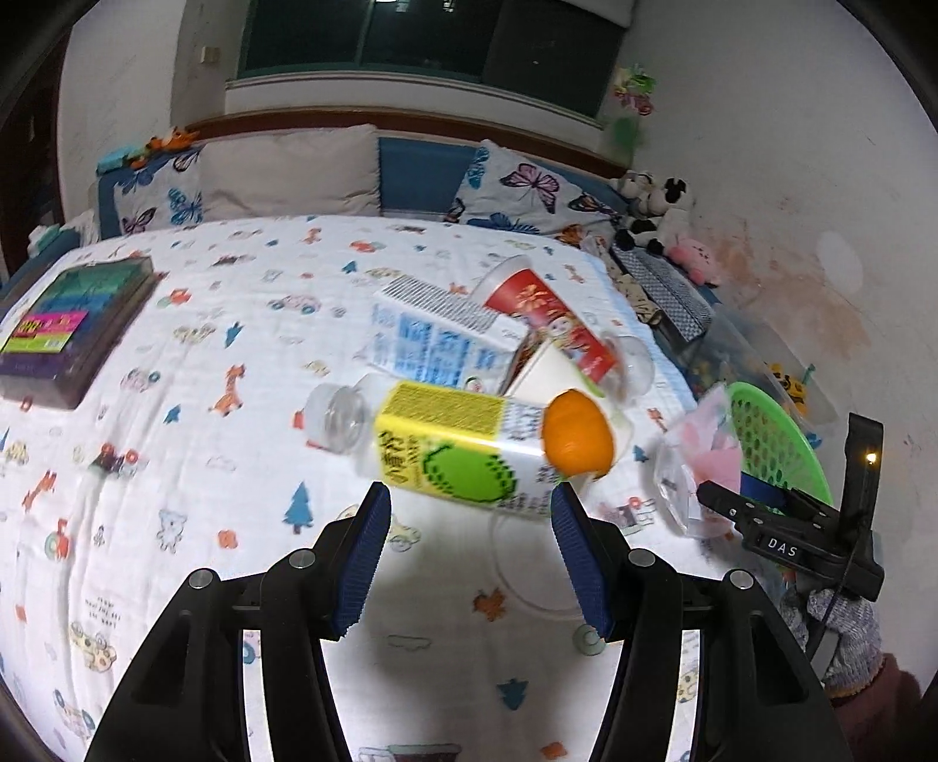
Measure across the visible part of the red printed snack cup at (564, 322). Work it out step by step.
True span ≈ 11.6 cm
Opposite edges: (489, 272), (612, 354)
Apparent span = √((612 − 489)² + (354 − 272)²) = 148 px
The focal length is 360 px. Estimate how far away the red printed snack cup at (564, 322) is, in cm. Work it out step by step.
Distance from the camera = focal length × true span / apparent span = 360 × 11.6 / 148 = 28.2 cm
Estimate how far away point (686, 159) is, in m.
1.048
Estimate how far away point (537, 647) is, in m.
0.162
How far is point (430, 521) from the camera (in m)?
0.204
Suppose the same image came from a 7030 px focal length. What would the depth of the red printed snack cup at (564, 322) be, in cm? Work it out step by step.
Distance from the camera = focal length × true span / apparent span = 7030 × 11.6 / 148 = 551.0 cm
